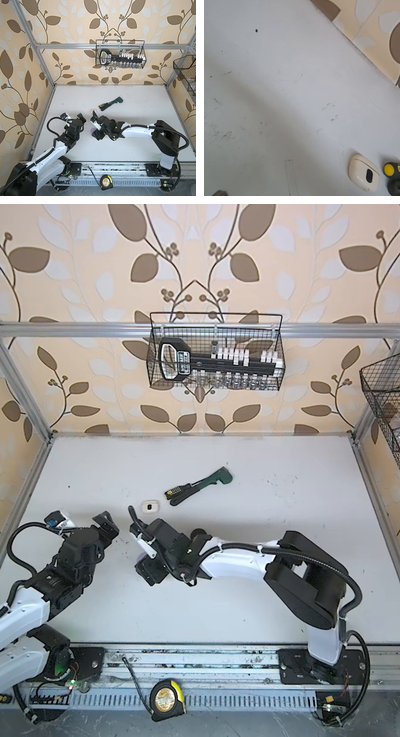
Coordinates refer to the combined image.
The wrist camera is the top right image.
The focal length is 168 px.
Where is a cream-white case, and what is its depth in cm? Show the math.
Position in the image: (363, 173)
Edges: (348, 163), (379, 183)
Size in pixels = sqrt((379 - 348)^2 + (183 - 163)^2) = 37 px
Real size ≈ 5.5 cm
Depth = focal length * real size / size in pixels = 168 * 5.5 / 37 = 25.0 cm
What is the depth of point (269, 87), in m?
0.26
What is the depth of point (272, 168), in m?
0.21
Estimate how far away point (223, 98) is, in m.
0.22
